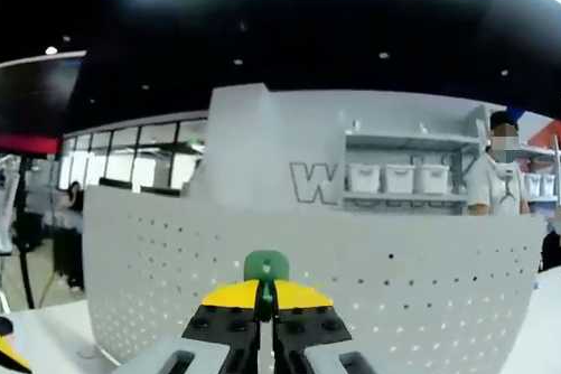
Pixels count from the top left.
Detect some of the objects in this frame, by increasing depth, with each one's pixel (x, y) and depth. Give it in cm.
white storage bin: [433, 179], 166.3 cm
white storage bin: [398, 178], 182.1 cm
white metal shelf: [430, 142], 192.0 cm
white storage bin: [362, 178], 192.2 cm
white metal shelf: [347, 196], 195.6 cm

